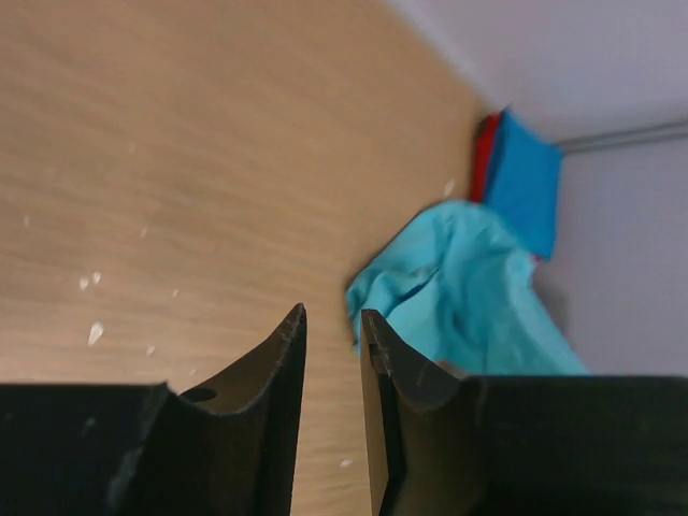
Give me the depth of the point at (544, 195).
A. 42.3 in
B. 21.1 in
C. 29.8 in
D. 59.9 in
C.

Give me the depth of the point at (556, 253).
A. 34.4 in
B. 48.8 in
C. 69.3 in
A.

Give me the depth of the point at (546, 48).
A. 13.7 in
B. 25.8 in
B.

